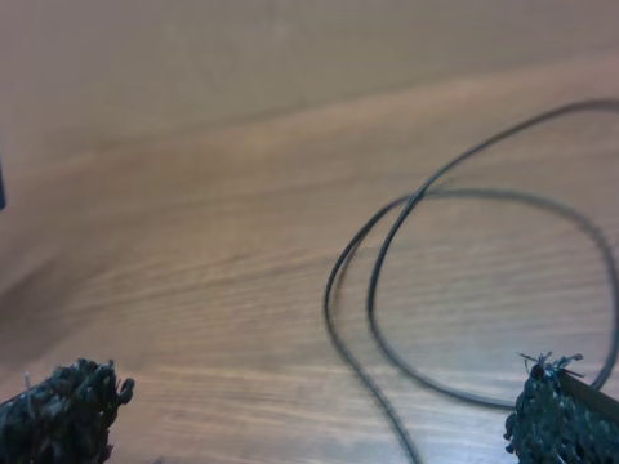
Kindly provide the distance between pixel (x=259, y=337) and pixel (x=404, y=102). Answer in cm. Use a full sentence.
The segment joining pixel (x=259, y=337) and pixel (x=404, y=102) has a length of 34.2cm.
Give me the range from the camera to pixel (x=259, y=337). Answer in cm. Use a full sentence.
From where the picture was taken, pixel (x=259, y=337) is about 37.5cm away.
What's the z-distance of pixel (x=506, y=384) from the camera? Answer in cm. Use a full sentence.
The camera is separated from pixel (x=506, y=384) by 28.7cm.
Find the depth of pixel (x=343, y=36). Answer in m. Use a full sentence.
Pixel (x=343, y=36) lies at roughly 0.511m from the camera.
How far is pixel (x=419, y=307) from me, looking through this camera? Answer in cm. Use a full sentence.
The camera is separated from pixel (x=419, y=307) by 34.5cm.
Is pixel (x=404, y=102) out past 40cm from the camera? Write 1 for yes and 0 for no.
1
